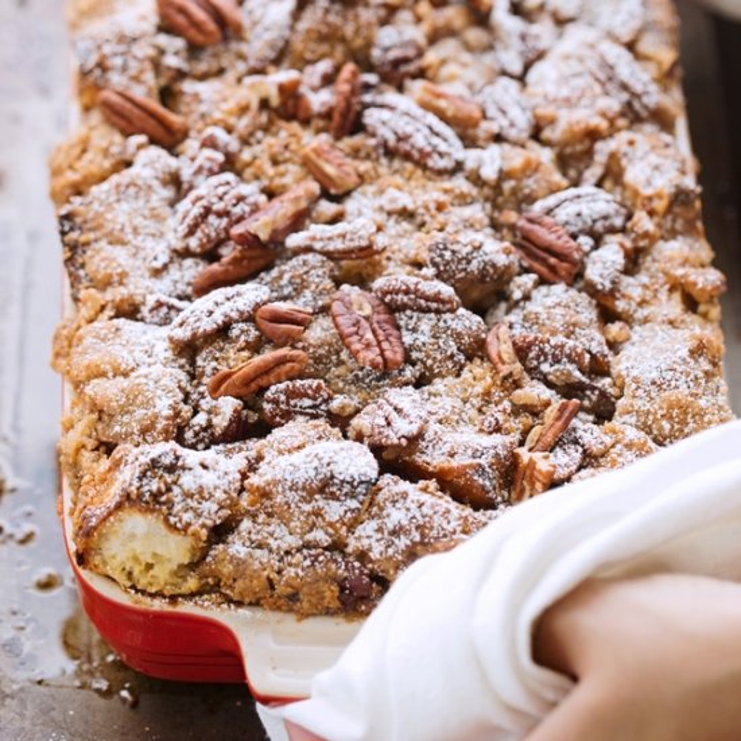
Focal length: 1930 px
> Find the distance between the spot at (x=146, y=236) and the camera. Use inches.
It's roughly 26.0 in from the lens.
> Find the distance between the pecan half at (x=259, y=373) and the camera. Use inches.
It's roughly 24.1 in from the lens.
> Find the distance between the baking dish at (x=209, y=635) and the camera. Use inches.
It's roughly 23.2 in from the lens.
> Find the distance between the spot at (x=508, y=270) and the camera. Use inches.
It's roughly 25.5 in from the lens.
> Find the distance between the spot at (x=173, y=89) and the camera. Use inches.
It's roughly 28.1 in from the lens.
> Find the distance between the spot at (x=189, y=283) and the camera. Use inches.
It's roughly 25.5 in from the lens.
